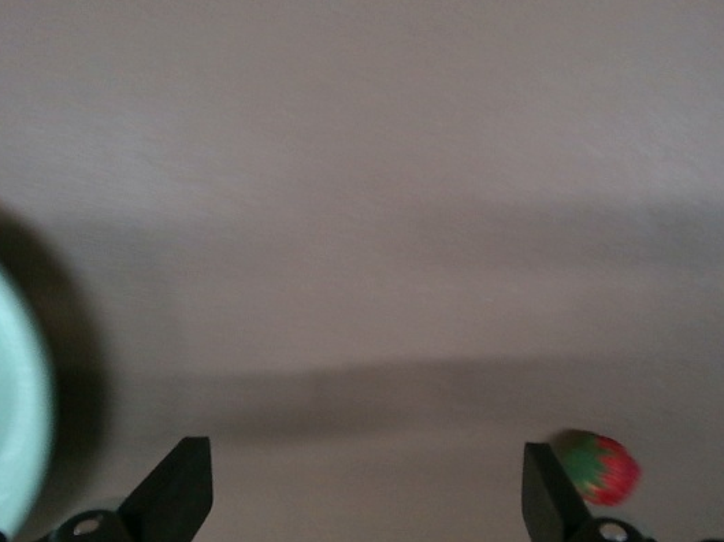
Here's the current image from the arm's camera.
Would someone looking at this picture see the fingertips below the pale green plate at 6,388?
Yes.
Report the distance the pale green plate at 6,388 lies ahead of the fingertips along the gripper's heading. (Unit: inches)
Approximately 2.9 in.
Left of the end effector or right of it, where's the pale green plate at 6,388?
Left.
